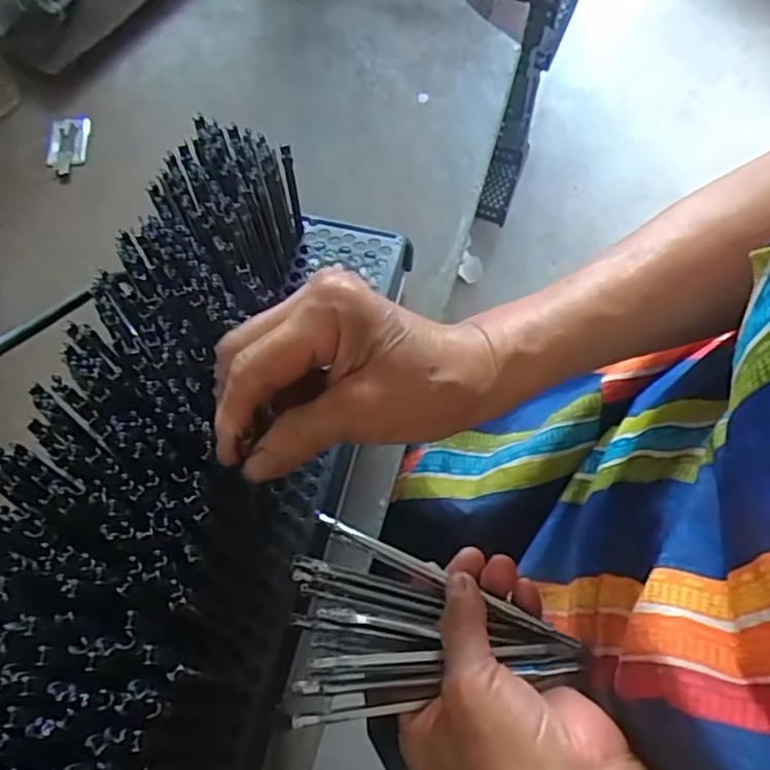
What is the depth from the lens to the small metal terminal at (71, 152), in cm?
58.0
